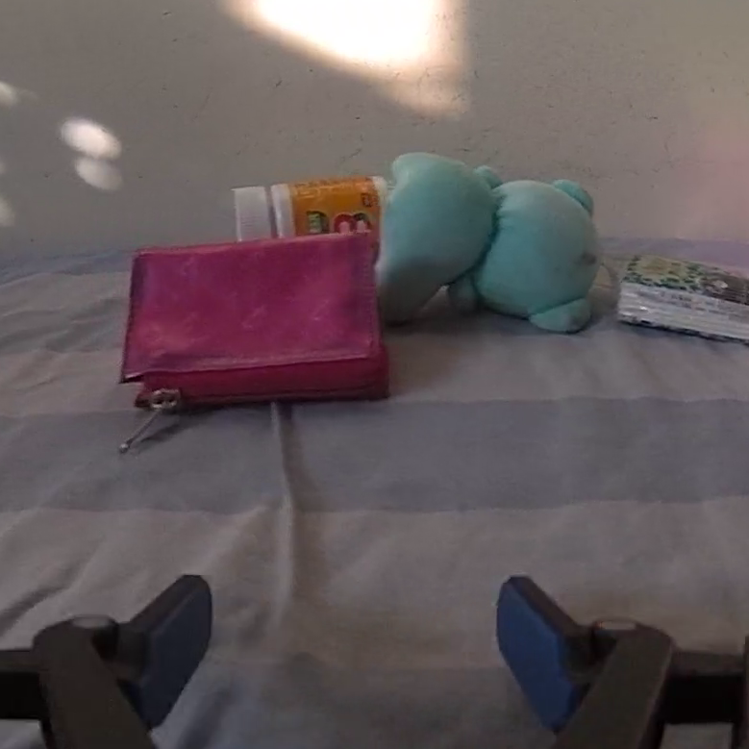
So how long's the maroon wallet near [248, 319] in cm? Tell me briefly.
Roughly 9.9 cm.
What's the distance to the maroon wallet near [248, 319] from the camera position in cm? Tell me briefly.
27.3 cm, roughly.
